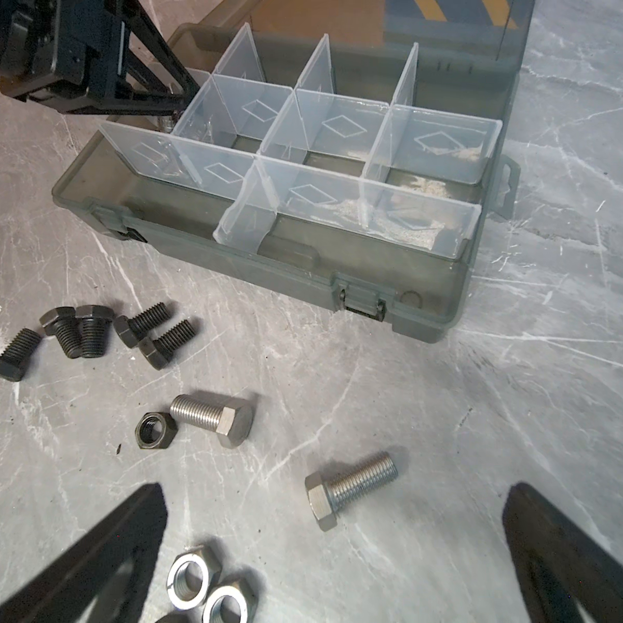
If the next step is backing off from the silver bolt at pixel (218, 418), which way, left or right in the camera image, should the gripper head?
right

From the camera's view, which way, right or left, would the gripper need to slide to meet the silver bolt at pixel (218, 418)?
left

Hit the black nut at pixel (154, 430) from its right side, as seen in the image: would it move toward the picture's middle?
no

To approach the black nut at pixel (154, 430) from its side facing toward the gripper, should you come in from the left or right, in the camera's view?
right

